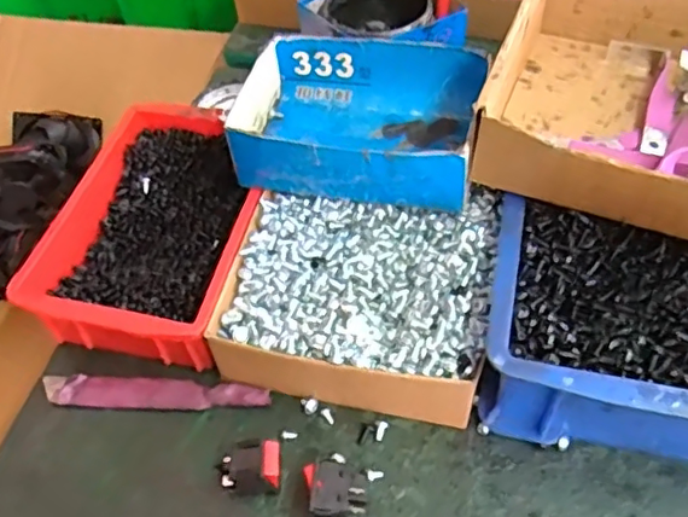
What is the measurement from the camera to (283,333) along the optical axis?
0.404 metres

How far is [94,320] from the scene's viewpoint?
1.363 feet

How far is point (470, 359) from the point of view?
384mm

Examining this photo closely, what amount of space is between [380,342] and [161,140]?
250 mm

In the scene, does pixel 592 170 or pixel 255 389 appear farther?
pixel 255 389

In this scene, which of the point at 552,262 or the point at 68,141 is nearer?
the point at 552,262

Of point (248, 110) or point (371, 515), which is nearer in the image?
point (371, 515)

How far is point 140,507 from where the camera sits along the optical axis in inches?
15.37

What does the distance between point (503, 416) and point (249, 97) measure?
266mm

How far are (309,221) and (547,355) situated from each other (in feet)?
0.588

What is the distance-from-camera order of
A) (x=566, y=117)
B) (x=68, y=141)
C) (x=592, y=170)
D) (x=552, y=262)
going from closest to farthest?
1. (x=592, y=170)
2. (x=552, y=262)
3. (x=566, y=117)
4. (x=68, y=141)

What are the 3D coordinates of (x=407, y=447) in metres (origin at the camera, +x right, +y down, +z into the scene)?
(0.038, 0.113, 0.409)

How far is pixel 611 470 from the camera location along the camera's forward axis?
0.395 metres

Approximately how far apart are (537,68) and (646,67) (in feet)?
0.255

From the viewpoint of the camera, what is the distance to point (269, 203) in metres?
0.462

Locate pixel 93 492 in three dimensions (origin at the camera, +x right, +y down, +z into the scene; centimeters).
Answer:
(-14.5, 13.5, 39.5)

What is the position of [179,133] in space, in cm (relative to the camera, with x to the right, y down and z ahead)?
(-12.8, -9.7, 53.0)

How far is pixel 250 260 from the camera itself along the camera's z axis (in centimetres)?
43.5

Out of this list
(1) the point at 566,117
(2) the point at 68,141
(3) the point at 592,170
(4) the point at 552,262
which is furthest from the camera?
(2) the point at 68,141

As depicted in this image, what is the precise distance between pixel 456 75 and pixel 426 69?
0.022m

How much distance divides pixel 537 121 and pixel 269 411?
10.08 inches

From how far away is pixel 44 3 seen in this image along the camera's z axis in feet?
2.778

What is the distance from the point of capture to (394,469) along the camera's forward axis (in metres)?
0.402
